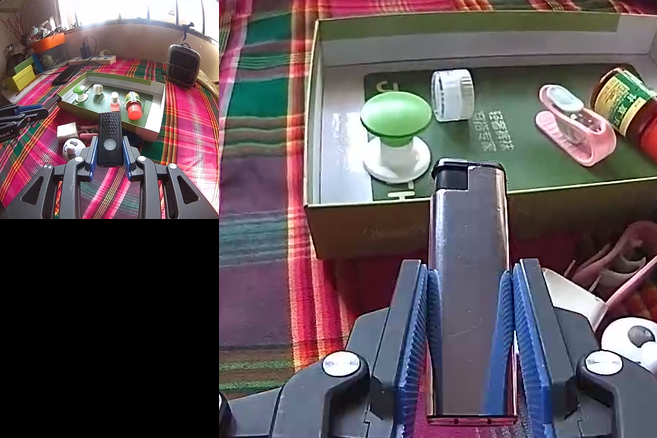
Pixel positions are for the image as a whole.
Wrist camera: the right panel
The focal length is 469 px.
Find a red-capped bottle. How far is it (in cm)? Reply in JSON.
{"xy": [641, 113], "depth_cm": 24.1}
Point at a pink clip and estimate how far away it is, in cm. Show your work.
Location: (574, 125)
Opposite edges: (539, 93), (608, 156)
Size in pixels = √((608 − 539)² + (156 − 93)²) = 93 px
Actual size ≈ 5.1 cm
Depth = focal length × actual size / size in pixels = 469 × 5.1 / 93 = 25.7 cm
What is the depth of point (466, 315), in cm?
11.0
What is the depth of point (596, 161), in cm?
23.7
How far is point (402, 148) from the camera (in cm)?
22.3
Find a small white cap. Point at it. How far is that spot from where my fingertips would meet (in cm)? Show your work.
Where the fingertips would meet: pixel (464, 275), depth ≈ 13.1 cm
Small white cap: pixel (452, 94), depth ≈ 24.1 cm
Ahead = object depth − fingertip depth = 24.1 − 13.1 = 11.0 cm
Right of the fingertips ≈ -0.7 cm
Down from the fingertips ≈ -6.5 cm
Total distance = √(ahead² + right² + down²) = √(11.0² + (-0.7)² + (-6.5)²) = 12.8 cm
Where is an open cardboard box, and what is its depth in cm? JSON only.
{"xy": [555, 214], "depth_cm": 19.9}
